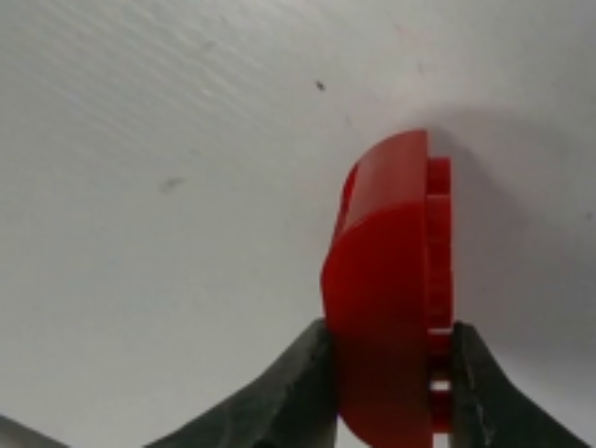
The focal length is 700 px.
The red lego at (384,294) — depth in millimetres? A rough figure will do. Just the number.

129

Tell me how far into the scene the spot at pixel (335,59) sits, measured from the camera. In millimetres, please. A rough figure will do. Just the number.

155

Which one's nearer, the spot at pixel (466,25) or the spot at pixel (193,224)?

spot at pixel (466,25)

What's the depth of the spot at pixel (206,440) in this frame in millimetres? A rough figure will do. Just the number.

85

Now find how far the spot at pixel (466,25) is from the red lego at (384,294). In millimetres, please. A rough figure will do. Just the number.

60

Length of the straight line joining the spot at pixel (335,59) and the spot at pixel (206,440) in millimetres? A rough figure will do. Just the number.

96

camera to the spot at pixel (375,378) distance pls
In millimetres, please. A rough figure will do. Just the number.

138

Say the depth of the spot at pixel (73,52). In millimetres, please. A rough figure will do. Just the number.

171

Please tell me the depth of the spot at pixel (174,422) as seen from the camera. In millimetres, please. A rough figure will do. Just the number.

222

